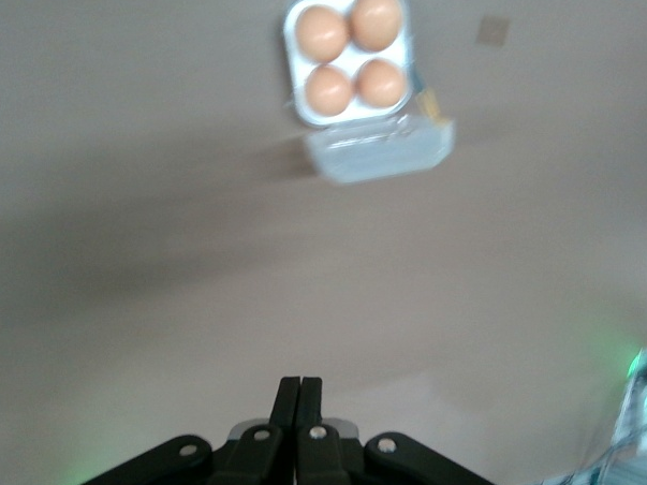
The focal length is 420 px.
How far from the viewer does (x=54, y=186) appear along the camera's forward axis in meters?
0.381

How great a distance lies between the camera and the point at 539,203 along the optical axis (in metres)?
0.480

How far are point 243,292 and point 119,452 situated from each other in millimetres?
282

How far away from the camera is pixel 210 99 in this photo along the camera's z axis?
14.70 inches

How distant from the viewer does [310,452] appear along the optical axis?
0.108 metres

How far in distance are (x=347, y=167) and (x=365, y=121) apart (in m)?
0.091

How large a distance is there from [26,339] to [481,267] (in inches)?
20.36

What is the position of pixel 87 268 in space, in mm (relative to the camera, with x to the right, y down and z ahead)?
(-238, 27, 420)

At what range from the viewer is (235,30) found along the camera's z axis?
354 mm

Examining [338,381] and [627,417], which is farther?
[627,417]

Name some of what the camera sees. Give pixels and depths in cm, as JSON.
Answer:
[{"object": "open lid", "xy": [381, 152], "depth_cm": 29.8}, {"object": "box", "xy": [293, 26], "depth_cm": 32.9}]

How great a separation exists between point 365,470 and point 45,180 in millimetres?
395

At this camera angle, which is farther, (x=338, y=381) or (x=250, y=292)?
(x=338, y=381)

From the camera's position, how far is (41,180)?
14.85 inches

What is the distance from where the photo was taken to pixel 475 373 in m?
0.582

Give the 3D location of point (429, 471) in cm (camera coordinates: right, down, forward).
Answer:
(2.5, 5.4, 9.8)

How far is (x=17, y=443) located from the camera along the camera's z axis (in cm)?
49.5

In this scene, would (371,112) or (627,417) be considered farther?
(627,417)
